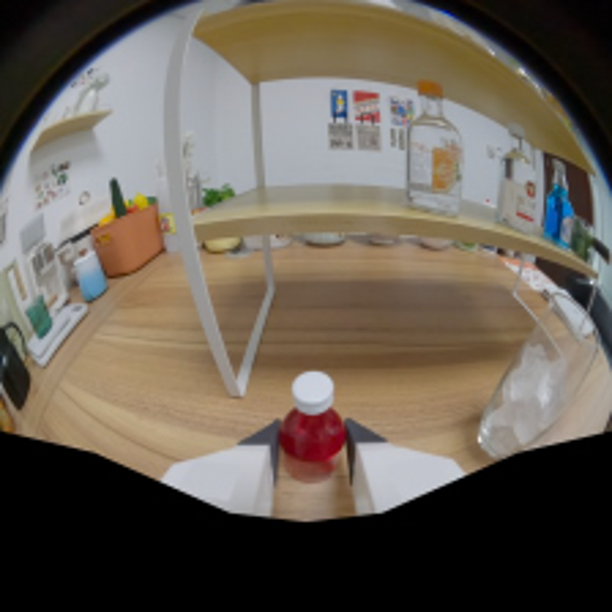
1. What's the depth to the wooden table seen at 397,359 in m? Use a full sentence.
The range from the camera to the wooden table seen at 397,359 is 0.238m.
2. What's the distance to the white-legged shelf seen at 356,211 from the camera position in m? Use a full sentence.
Measured from the camera, the white-legged shelf seen at 356,211 is 0.115m away.
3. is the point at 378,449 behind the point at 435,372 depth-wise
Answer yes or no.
no
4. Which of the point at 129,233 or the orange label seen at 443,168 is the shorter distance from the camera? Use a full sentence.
Looking at the point at 129,233 and the orange label seen at 443,168, the camera sits closer to the orange label seen at 443,168.
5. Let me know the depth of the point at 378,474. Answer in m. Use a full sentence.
The point at 378,474 sits 0.068m from the camera.
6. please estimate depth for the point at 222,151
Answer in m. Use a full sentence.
Looking through the camera, the point at 222,151 is about 1.545m away.
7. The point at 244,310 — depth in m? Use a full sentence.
From the lens, the point at 244,310 is about 0.328m away.
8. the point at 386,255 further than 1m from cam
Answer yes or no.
no
